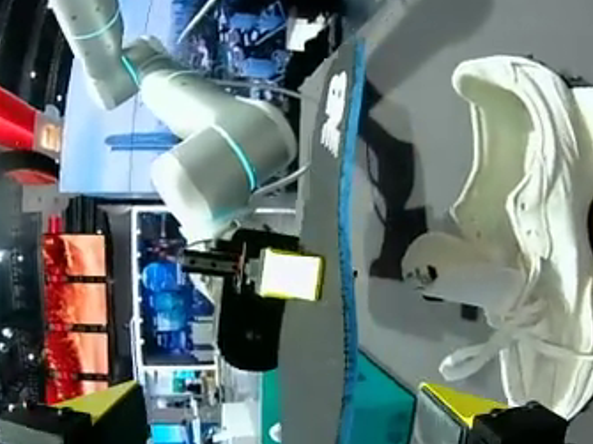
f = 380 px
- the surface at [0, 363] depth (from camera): 4723 mm
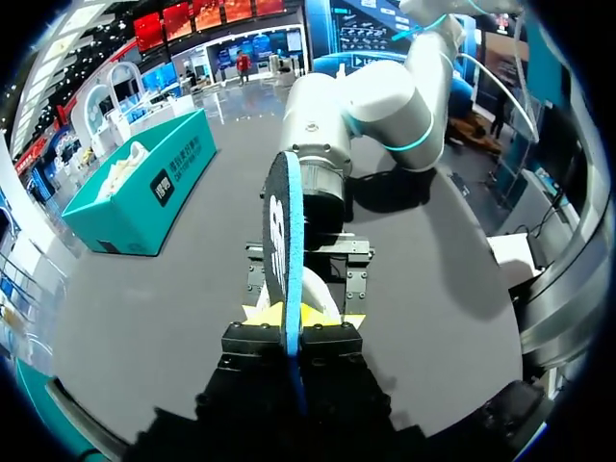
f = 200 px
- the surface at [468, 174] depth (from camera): 1560 mm
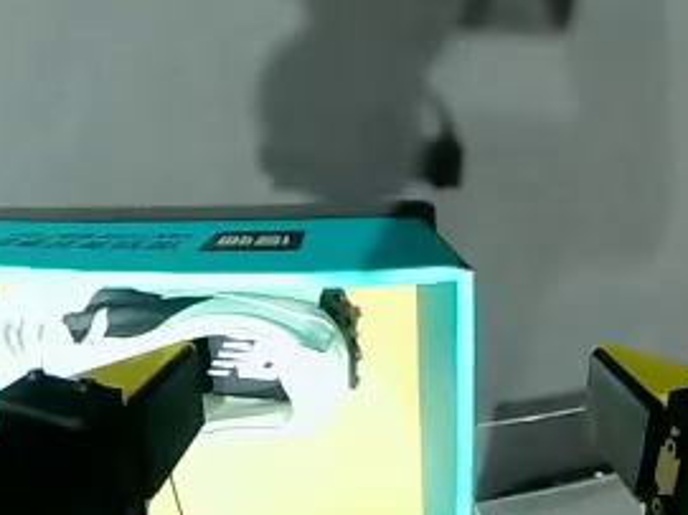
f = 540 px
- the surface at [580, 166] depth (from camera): 368 mm
